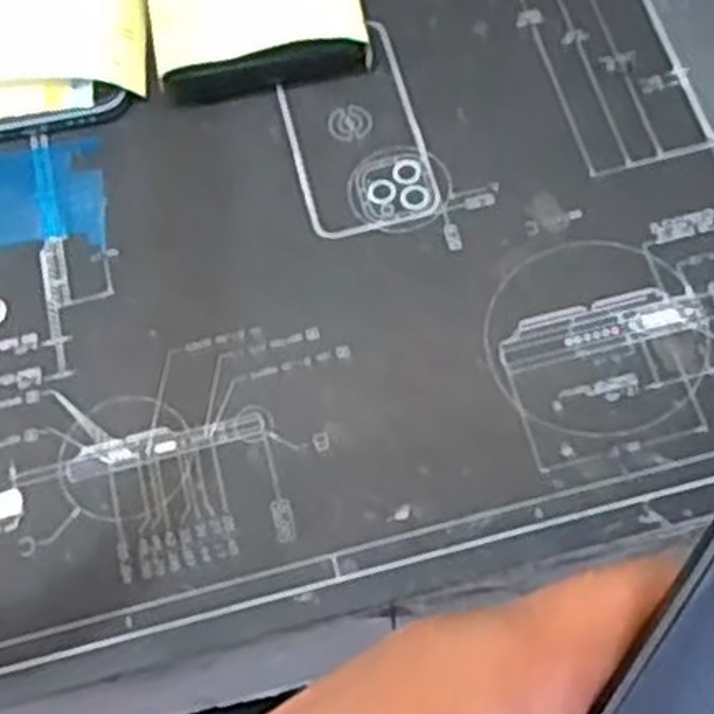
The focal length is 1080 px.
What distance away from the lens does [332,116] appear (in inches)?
15.67

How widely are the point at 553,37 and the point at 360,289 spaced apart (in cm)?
12.6

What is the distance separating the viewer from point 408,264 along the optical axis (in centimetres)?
37.4

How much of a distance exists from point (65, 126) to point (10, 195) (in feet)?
0.110

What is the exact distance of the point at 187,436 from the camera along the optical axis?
353 mm

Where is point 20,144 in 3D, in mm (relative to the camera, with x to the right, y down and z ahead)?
(-126, -80, 403)

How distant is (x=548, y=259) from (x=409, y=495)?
0.096 meters

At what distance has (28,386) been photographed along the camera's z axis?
1.196 feet

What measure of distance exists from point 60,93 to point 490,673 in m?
0.311

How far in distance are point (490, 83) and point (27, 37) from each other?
6.86 inches

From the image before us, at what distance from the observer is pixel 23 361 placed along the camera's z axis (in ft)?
1.208

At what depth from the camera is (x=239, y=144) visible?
0.398 m

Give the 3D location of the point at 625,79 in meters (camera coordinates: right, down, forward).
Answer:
(0.099, -0.103, 0.395)

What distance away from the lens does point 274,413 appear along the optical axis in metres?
0.356

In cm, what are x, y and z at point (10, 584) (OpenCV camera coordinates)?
(-10.7, 7.0, 33.9)

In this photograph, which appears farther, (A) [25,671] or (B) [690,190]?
(B) [690,190]

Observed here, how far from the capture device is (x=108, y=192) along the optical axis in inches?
15.53

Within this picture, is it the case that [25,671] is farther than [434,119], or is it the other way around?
[434,119]

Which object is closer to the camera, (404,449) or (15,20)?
(404,449)

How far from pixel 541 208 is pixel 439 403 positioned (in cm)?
8.1

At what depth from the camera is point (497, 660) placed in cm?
15.5
